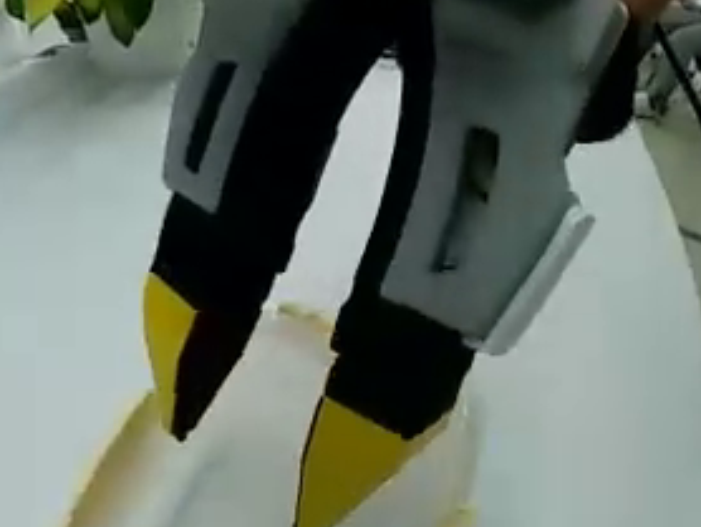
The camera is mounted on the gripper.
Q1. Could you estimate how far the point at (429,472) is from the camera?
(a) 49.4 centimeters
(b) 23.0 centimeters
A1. (b) 23.0 centimeters

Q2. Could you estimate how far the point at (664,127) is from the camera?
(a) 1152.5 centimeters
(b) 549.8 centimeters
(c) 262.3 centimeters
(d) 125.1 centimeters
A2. (c) 262.3 centimeters

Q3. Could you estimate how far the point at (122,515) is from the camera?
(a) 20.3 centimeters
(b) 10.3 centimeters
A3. (a) 20.3 centimeters

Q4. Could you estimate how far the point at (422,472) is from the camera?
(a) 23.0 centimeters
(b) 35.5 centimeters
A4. (a) 23.0 centimeters

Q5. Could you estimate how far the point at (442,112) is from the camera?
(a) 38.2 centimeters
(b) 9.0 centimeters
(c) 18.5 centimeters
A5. (b) 9.0 centimeters

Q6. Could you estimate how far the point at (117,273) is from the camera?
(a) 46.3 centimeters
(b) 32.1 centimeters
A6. (b) 32.1 centimeters

